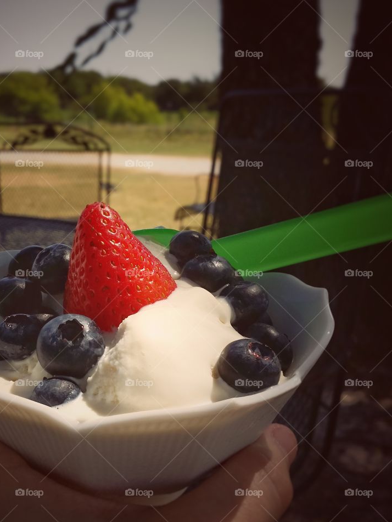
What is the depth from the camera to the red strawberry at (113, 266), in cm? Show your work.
Edge pixels: (85, 207), (166, 298)
Physical span across the line of sight ≈ 3.4 cm
Span in pixels = √((166 - 85)² + (298 - 207)²) = 122 px
Focal length ≈ 470 px
Distance from the camera = focal length × physical span / span in pixels = 470 × 3.4 / 122 = 13.1 cm
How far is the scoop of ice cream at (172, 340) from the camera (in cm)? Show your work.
Edge pixels: (84, 395), (235, 395)
Physical span across the line of sight ≈ 3.6 cm
Span in pixels = 235 - 84 = 151 px
Distance from the camera = focal length × physical span / span in pixels = 470 × 3.6 / 151 = 11.2 cm
